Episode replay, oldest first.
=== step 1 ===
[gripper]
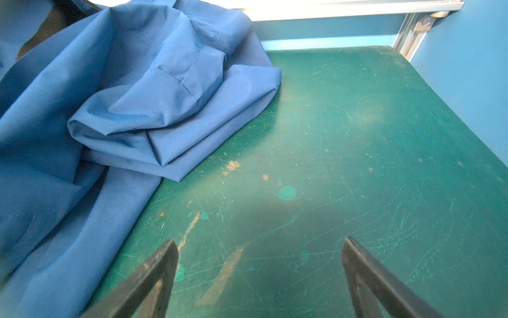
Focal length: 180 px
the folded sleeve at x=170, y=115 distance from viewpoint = 20.1 cm
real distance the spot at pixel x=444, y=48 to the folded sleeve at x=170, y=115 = 46.8 cm
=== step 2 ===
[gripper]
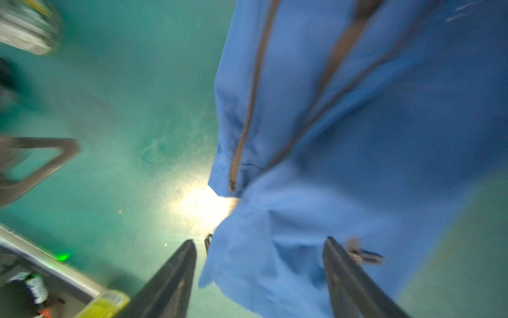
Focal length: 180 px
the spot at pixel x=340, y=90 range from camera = 15.1 cm
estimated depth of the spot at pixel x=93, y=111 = 24.2 cm
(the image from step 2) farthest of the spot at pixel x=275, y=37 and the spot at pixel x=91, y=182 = the spot at pixel x=91, y=182
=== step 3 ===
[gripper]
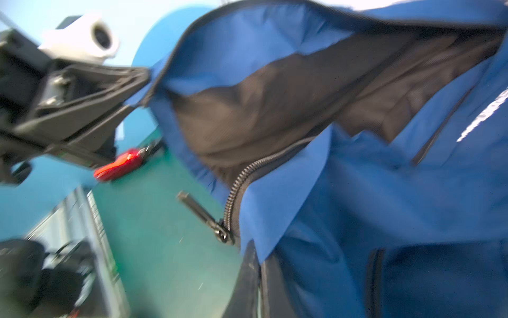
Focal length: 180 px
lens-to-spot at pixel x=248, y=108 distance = 16.8 cm
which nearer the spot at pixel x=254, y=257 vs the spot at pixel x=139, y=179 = the spot at pixel x=254, y=257
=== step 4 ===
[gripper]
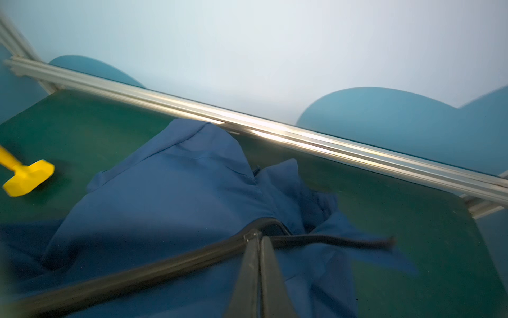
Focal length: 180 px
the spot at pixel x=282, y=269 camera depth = 24.7 cm
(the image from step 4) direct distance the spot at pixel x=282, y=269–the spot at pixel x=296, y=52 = 30.0 cm
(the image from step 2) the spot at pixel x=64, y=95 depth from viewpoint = 24.8 cm
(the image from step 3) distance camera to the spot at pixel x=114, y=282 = 30.1 cm
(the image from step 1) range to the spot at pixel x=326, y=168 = 20.4 cm
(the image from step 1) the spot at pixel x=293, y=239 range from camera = 16.1 cm
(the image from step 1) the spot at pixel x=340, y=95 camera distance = 28.2 cm
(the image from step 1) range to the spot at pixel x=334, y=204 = 17.8 cm
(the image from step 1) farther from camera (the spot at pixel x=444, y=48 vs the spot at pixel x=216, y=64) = the spot at pixel x=444, y=48
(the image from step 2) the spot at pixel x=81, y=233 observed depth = 25.5 cm
